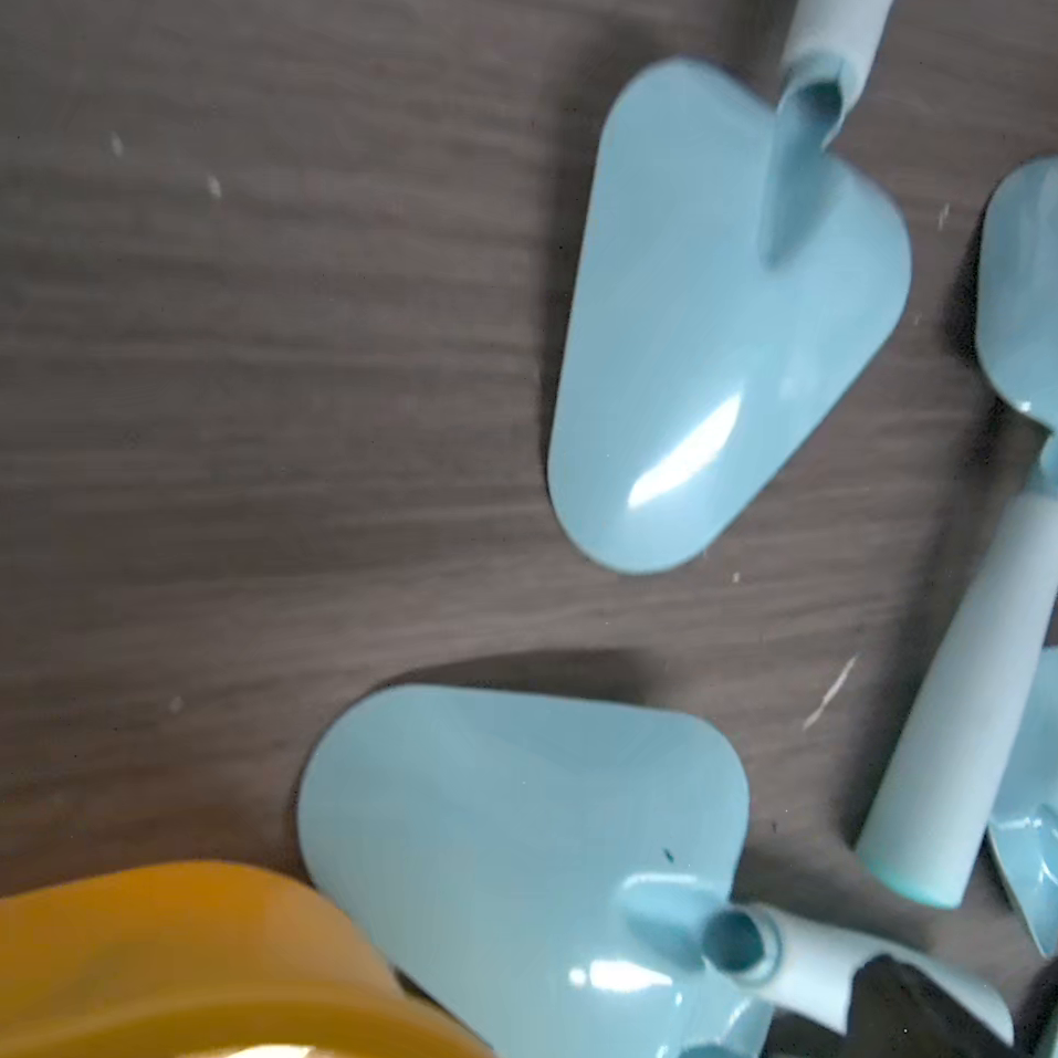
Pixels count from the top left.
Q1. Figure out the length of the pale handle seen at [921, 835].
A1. 102 millimetres

